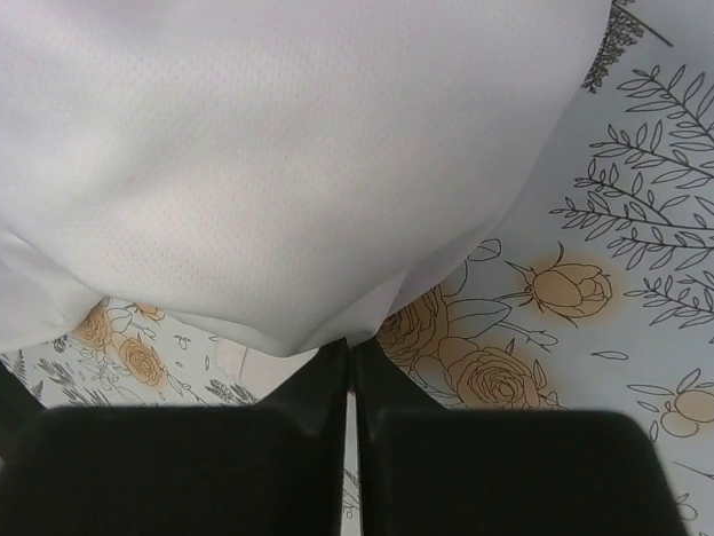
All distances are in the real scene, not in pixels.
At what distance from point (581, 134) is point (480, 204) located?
3.6cm

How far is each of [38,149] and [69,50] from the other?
2.2 centimetres

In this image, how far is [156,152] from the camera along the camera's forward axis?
0.09m

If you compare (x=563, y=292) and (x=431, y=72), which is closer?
(x=431, y=72)

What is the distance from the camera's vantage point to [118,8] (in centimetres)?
8.0

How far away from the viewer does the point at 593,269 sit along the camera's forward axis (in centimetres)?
11.6

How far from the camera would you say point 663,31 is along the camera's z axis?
9.4 centimetres

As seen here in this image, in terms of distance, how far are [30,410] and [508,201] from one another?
344mm

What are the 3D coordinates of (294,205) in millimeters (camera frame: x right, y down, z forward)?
(-12, -12, 87)

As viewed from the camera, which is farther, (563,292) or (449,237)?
(563,292)

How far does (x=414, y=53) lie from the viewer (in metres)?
0.08

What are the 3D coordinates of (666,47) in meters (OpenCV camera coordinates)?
(0.065, -0.046, 0.094)

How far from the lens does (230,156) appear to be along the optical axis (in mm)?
85

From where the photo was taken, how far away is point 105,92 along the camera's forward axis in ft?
0.27

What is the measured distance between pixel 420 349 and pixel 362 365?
0.164 ft

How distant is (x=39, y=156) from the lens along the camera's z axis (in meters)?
0.09

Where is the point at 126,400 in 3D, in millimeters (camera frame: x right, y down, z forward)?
(-125, 72, 242)

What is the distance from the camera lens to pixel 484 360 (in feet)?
0.46

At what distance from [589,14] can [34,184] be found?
115 mm

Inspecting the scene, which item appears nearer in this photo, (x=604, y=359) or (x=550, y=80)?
(x=550, y=80)

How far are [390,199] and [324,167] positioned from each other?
0.046ft
